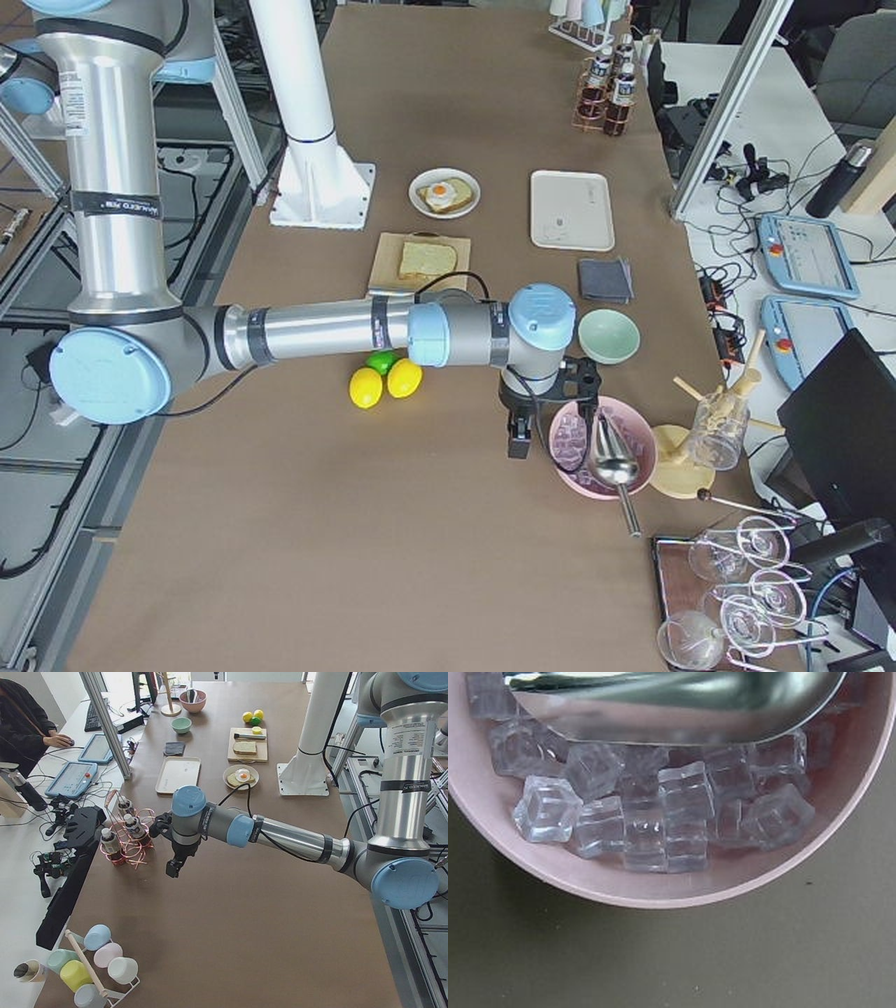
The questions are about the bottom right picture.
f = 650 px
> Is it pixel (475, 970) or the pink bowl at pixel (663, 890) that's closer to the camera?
The pink bowl at pixel (663, 890).
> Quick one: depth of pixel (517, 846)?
Roughly 28 cm.
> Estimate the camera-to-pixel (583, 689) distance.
Roughly 28 cm.
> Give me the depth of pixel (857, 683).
Roughly 29 cm.
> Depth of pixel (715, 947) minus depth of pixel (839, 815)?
Roughly 9 cm.
